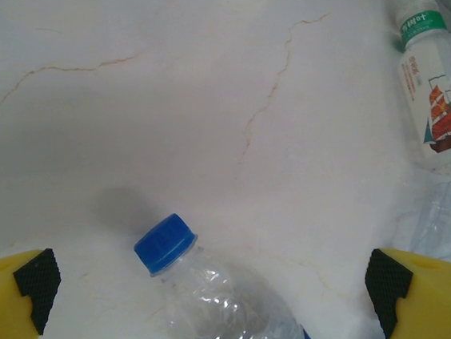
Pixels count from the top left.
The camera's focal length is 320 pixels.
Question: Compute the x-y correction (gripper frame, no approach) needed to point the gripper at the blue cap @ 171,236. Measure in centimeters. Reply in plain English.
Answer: In the gripper frame, pointing the fingers straight at the blue cap @ 171,236 calls for a shift of 1.9 centimeters to the left and 3.8 centimeters down.

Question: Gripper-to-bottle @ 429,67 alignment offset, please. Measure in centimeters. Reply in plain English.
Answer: To aim the arm at the bottle @ 429,67, jog it 21.9 centimeters to the right and 1.0 centimeters up.

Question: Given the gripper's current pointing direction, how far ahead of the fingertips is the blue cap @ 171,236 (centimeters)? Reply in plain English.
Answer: The blue cap @ 171,236 lies ahead of the gripper tips, along the gripper axis, by 5.5 centimeters.

